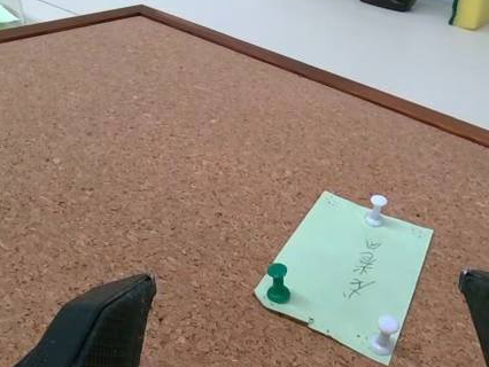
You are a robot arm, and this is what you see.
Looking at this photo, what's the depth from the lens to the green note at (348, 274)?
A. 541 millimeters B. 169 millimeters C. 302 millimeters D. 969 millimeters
B
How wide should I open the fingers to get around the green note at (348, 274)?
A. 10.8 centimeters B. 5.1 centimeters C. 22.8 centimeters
B
